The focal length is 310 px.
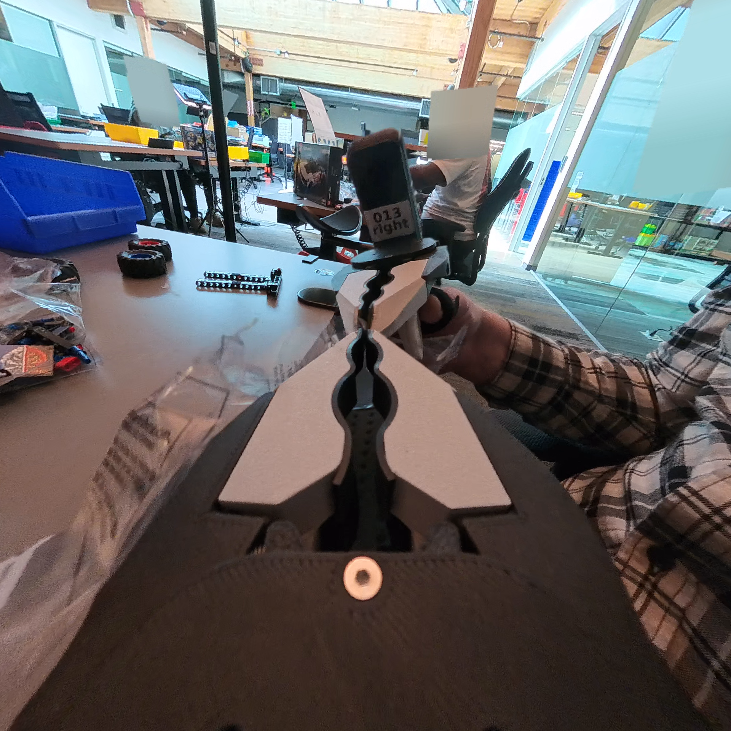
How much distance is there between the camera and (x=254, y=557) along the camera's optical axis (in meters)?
0.052

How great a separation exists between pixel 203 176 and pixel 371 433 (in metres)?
3.484

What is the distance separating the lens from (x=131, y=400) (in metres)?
0.237

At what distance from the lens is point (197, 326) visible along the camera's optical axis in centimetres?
33.9

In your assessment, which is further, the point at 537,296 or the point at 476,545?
the point at 537,296

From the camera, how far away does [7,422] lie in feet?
0.673

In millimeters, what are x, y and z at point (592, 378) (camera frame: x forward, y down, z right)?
(293, 12, 217)

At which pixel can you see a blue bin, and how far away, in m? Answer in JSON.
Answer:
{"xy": [60, 198], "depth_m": 0.589}

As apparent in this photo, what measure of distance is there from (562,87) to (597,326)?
150.80 inches

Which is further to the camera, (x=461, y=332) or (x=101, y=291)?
(x=101, y=291)

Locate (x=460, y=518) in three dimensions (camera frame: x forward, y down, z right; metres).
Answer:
(0.062, 0.031, 0.019)

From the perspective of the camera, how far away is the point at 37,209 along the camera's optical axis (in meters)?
0.605

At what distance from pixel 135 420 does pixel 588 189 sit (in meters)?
3.928

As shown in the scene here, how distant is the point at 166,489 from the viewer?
7.08 inches

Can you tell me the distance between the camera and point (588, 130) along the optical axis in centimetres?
306.4

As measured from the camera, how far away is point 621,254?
3625mm

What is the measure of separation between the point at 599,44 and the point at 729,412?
541.5 centimetres

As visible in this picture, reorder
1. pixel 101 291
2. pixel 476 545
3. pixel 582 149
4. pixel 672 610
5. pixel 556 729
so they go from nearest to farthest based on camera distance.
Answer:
pixel 556 729 < pixel 476 545 < pixel 672 610 < pixel 101 291 < pixel 582 149
